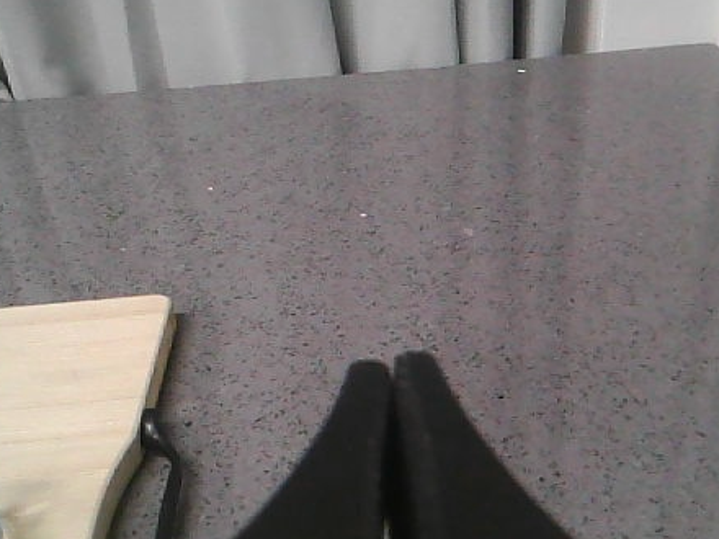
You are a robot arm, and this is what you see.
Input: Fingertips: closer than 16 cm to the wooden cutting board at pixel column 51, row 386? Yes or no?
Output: No
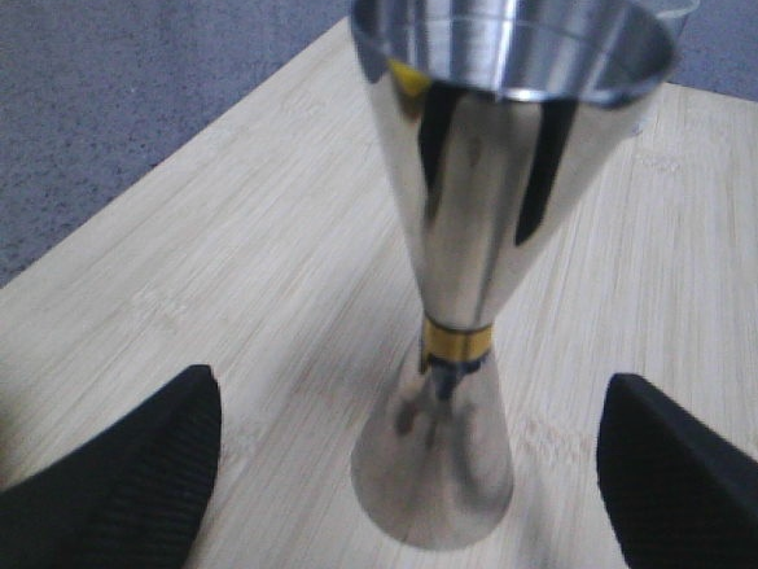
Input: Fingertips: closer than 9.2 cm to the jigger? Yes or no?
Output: Yes
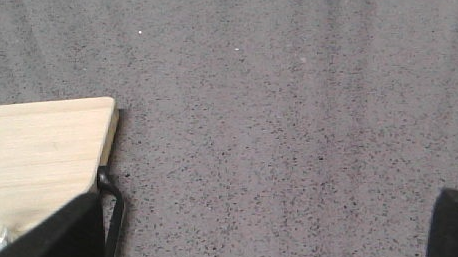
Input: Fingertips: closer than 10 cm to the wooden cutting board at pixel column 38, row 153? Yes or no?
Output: No
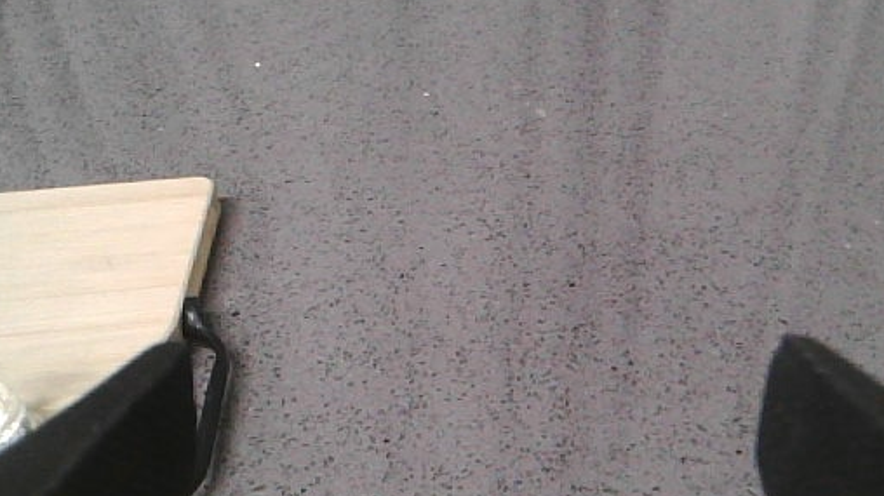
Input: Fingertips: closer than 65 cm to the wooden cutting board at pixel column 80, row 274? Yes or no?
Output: Yes
